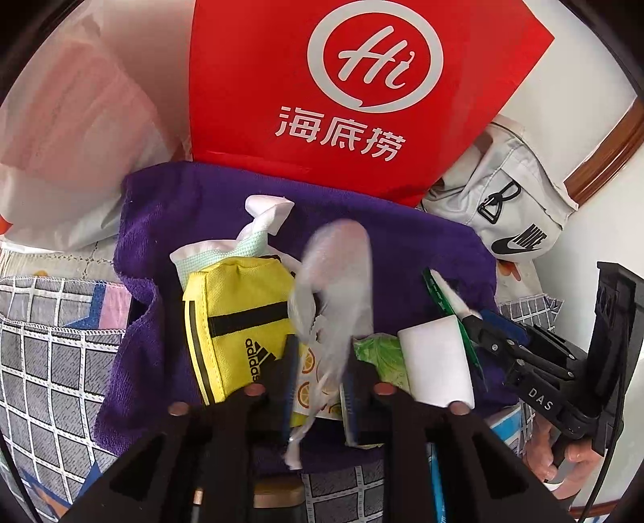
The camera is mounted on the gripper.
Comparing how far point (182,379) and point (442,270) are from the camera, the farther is point (442,270).
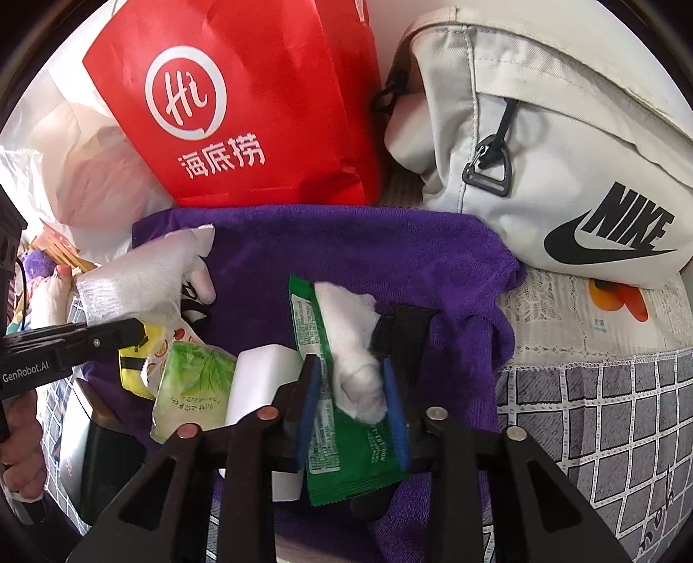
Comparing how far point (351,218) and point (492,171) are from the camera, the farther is point (351,218).
